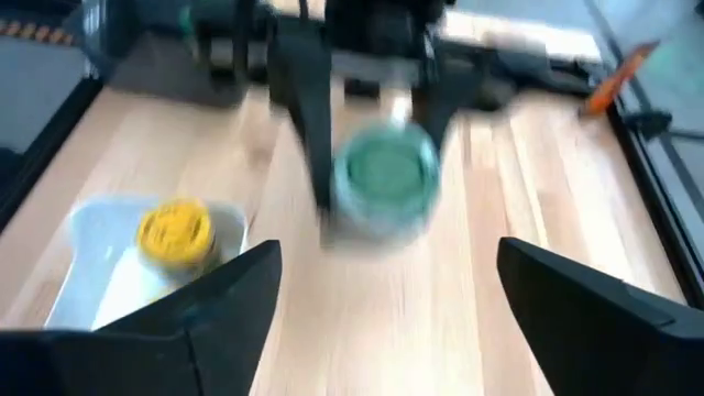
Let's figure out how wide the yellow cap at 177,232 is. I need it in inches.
Approximately 1.9 in.
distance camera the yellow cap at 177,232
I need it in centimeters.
Approximately 24.3 cm.
